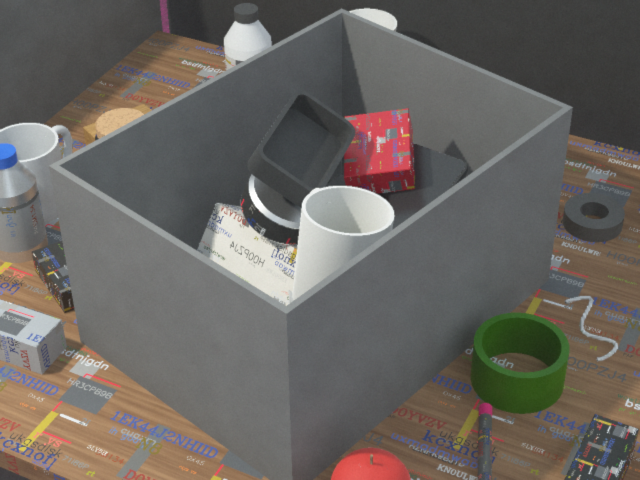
measured depth of the spot at pixel (293, 400) - 1.0 m
distance camera to the spot at pixel (453, 97) - 1.3 m
closer to viewer the tray at pixel (301, 148) vs the spot at pixel (421, 24) - the tray at pixel (301, 148)
